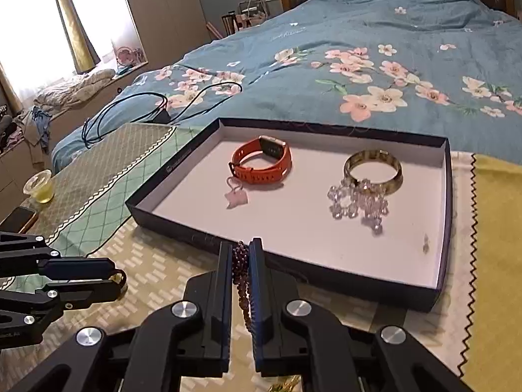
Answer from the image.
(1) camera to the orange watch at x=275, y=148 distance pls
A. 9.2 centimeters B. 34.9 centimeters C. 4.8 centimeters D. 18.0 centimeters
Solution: B. 34.9 centimeters
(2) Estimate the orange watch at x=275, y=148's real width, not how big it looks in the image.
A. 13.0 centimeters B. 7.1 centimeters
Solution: B. 7.1 centimeters
